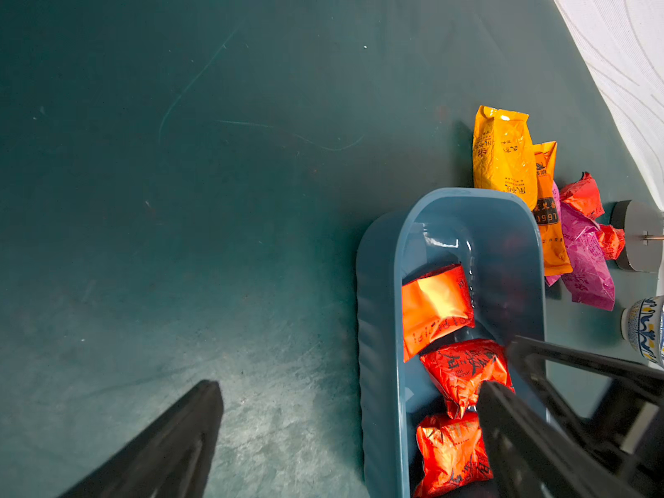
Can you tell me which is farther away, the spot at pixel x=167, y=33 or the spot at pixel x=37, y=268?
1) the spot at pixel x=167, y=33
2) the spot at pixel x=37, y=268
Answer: 1)
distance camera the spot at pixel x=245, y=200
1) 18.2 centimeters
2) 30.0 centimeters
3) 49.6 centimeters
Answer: 1)
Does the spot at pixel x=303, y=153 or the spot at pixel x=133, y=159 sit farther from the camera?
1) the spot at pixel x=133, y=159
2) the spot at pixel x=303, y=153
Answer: 2)
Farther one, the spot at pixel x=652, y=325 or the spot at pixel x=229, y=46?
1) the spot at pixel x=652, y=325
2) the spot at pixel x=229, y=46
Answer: 1)
